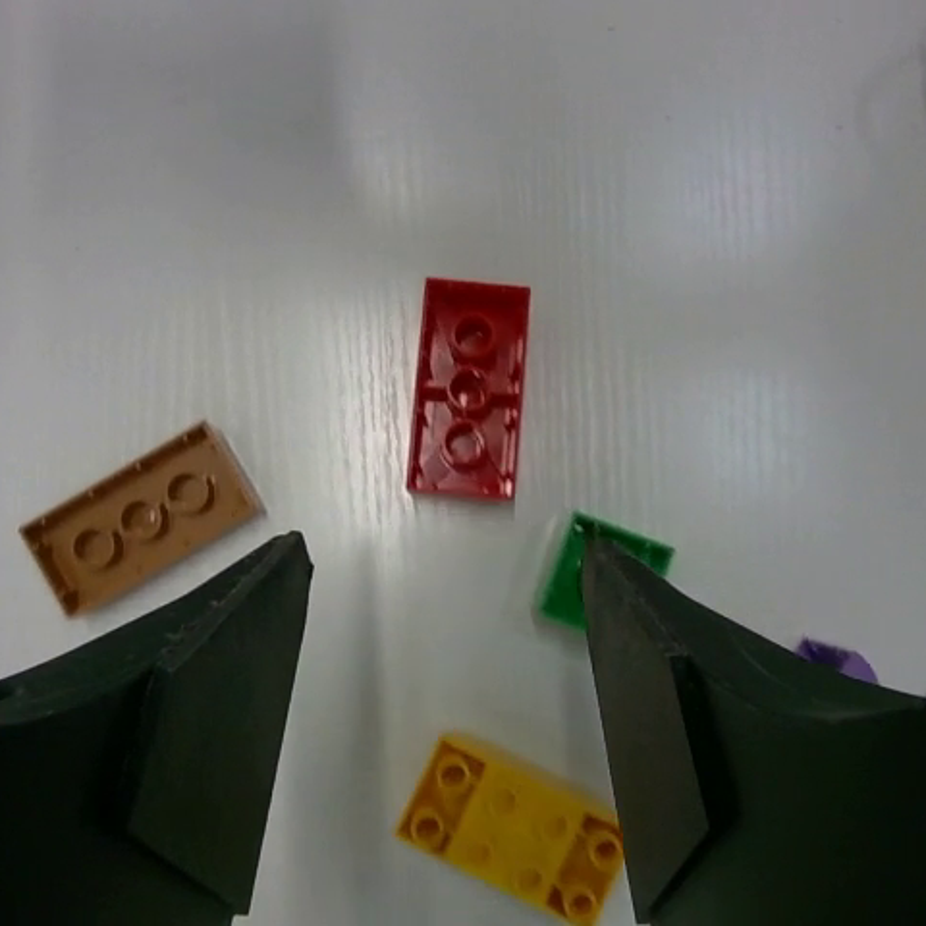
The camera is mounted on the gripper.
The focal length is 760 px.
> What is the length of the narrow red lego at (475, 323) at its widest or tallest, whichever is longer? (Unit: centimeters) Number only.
6.3
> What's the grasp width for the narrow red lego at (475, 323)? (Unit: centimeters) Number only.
3.1
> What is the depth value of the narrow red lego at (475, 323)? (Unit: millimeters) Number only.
226
